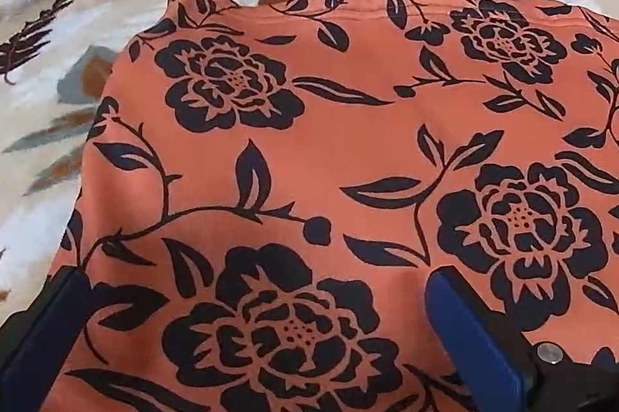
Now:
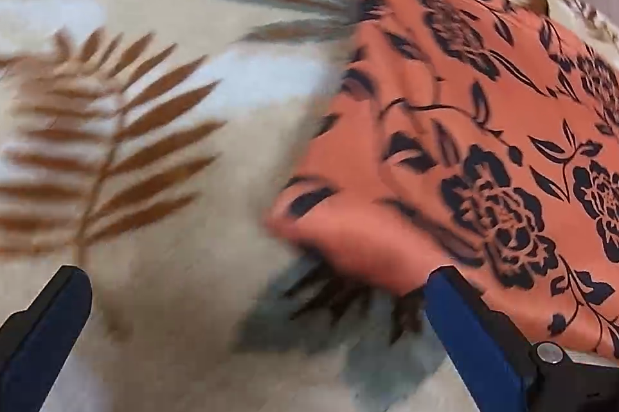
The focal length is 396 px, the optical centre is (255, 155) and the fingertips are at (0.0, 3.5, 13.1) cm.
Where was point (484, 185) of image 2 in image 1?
[256, 299]
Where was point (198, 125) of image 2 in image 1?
out of view
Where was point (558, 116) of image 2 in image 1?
[411, 127]
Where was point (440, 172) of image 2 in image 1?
[170, 312]
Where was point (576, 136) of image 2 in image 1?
[446, 142]
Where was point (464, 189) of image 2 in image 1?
[214, 320]
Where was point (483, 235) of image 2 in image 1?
[232, 378]
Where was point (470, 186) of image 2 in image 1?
[229, 310]
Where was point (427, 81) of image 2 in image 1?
[157, 188]
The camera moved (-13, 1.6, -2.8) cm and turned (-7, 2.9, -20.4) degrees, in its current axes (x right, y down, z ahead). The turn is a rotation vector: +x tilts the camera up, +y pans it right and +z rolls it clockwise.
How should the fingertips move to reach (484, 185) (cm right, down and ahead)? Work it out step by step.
Match in image 1: (256, 299)
Lens distortion: too large to triangulate
Depth by eye ≈ 16.3 cm
Right of the camera ≈ 10.8 cm
Down from the camera ≈ 1.4 cm
Offset = (right, down, depth) − fingertips = (10.8, 1.4, 16.3) − (0.0, 3.5, 13.1) = (10.8, -2.1, 3.2) cm
Would closing now pinch that exact spot? no
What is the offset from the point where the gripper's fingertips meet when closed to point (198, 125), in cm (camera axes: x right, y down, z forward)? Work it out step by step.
Match in image 1: out of view, so can't triangulate
Depth by eye ≈ 18.3 cm
Right of the camera = (x − centre x) × depth ÷ focal length = (198 − 255) × 18.3 ÷ 396 = -2.6 cm
Down from the camera = (y − centre y) × depth ÷ focal length = (125 − 155) × 18.3 ÷ 396 = -1.4 cm
Offset = (right, down, depth) − fingertips = (-2.6, -1.4, 18.3) − (0.0, 3.5, 13.1) = (-2.6, -4.9, 5.2) cm
Would closing now pinch that exact spot? no
